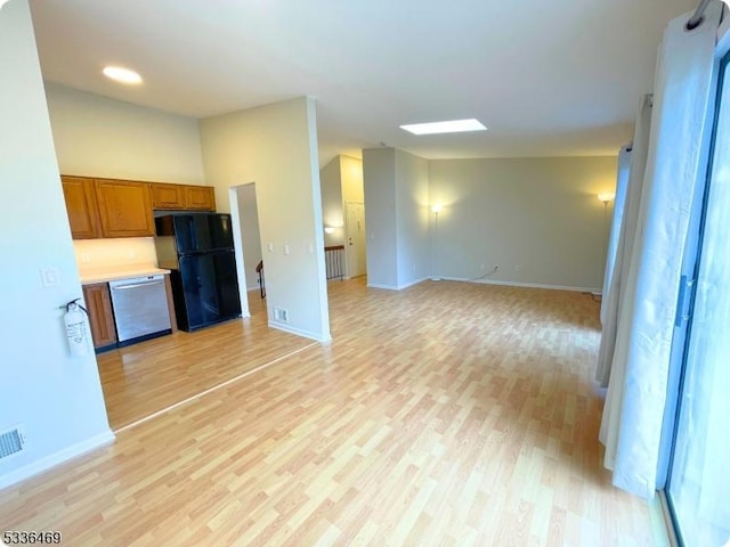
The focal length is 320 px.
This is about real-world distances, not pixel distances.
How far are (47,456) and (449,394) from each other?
282cm

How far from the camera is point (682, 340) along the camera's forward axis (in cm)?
155

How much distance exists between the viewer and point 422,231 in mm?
7363

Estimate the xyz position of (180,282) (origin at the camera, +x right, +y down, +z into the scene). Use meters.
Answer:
(-2.44, 0.11, 4.23)

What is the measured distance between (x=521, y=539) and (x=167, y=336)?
4.36m

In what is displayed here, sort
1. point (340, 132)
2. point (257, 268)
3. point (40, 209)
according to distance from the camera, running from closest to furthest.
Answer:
point (40, 209), point (340, 132), point (257, 268)

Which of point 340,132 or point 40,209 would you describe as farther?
point 340,132

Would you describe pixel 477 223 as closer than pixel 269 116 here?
No

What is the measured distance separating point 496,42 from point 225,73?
2322mm

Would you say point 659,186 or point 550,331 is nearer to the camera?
point 659,186

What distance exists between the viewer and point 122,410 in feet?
8.51

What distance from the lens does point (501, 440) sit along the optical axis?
215 cm

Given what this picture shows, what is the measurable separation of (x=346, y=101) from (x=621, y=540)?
405 cm

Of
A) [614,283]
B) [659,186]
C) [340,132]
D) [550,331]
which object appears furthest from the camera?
[340,132]

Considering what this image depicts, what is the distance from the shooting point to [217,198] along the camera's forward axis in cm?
478

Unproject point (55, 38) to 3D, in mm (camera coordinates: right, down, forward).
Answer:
(-2288, -1741, 2359)

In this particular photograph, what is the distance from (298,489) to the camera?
179 centimetres

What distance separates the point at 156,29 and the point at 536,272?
692 centimetres

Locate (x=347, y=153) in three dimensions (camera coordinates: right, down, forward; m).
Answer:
(-0.39, -2.68, 7.10)

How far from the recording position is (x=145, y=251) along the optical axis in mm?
4434

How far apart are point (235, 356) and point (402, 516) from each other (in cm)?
257

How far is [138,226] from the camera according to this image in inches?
160

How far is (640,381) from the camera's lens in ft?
4.99
